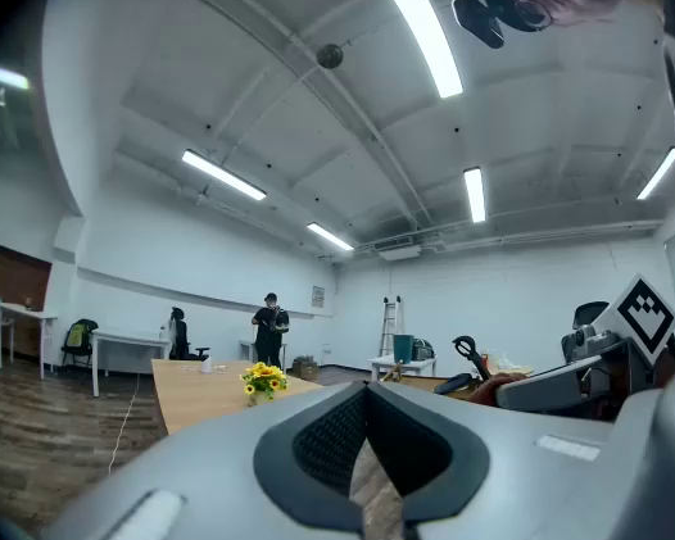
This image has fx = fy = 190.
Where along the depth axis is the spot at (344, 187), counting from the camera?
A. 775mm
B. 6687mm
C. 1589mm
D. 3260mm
D
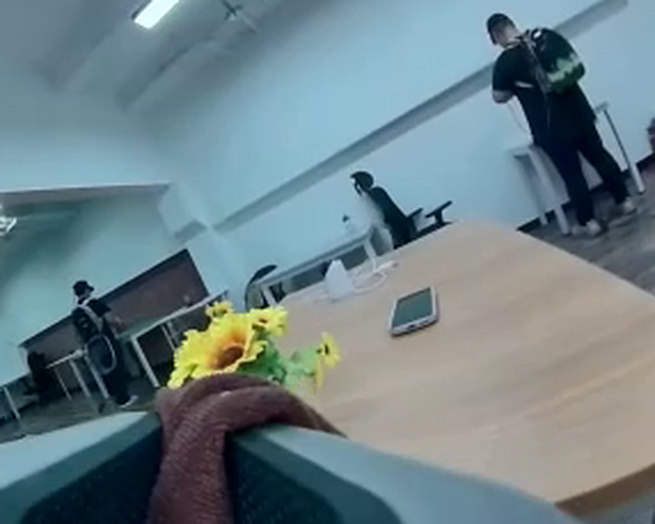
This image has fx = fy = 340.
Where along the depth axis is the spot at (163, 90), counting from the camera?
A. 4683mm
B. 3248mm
B
